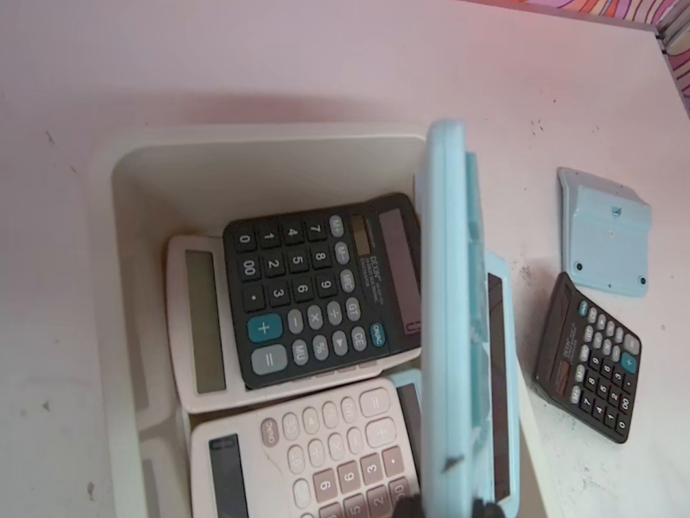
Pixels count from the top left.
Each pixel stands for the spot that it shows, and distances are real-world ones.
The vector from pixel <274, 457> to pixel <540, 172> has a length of 412 millimetres.
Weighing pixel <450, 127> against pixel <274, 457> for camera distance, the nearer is pixel <450, 127>.
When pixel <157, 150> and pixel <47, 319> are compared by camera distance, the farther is pixel <47, 319>.
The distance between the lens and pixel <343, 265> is 349 millimetres.
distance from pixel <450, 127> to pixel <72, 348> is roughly 358 millimetres
